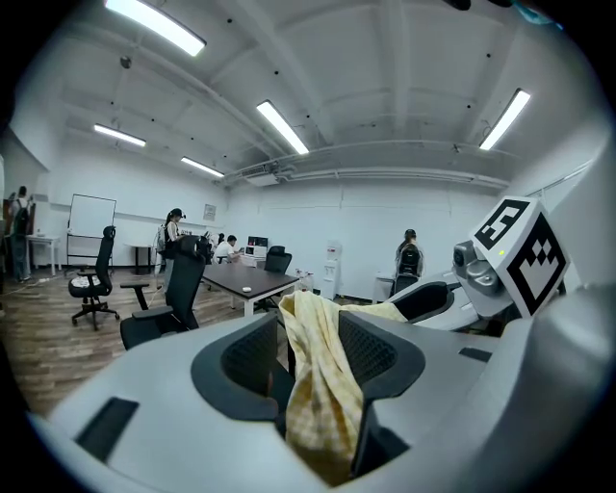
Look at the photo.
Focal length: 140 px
So how far away from us is the dark table @ (244, 280) in this picture, in feet?

4.7ft

So how far away from us is point (355, 132) in this picture, in feet?

9.4ft

So how far away from us is point (320, 123) in this picture, in feet?

8.5ft

So how far away from us is point (316, 208) in this picture, in feet?

13.1ft

So how far away from us is point (304, 121) in this picture, in feet?

8.8ft

So how far away from us is point (292, 240) in this picture, in feet?

13.9ft

Depth of point (304, 247) from the viewer, in feet?

13.3ft

Estimate the distance between the camera and point (285, 207). (in feet)

14.5ft

